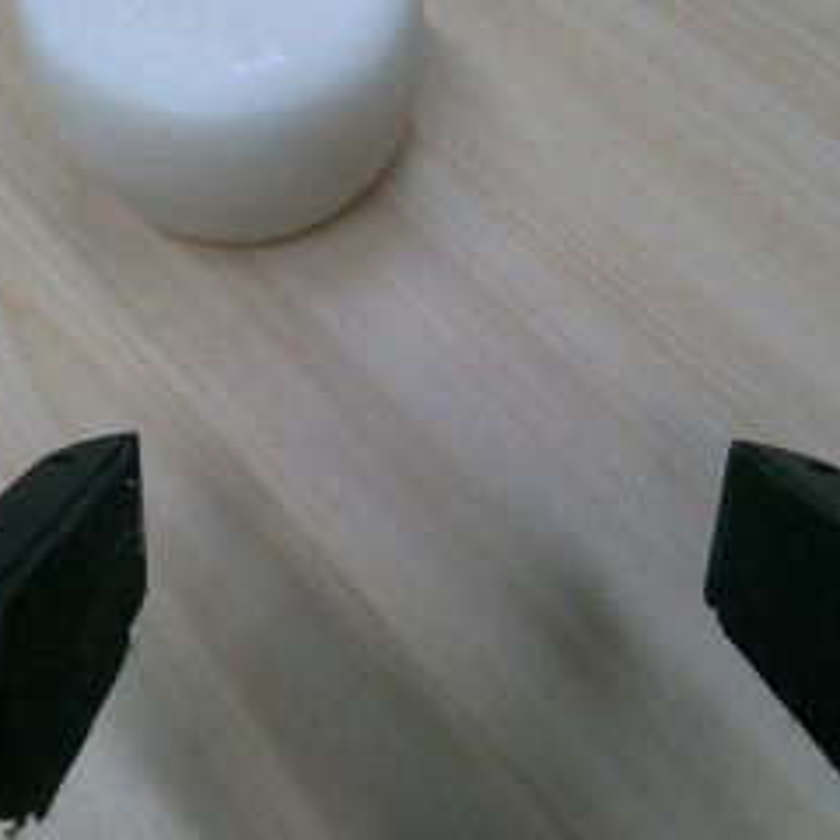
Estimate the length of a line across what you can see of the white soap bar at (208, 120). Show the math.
Physical span ≈ 5.7 cm
Edge pixels: (57, 120), (407, 120)
Span in the image = 407 − 57 = 350 px
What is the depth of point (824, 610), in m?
0.07
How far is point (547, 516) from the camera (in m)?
0.13
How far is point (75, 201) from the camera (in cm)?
14.5
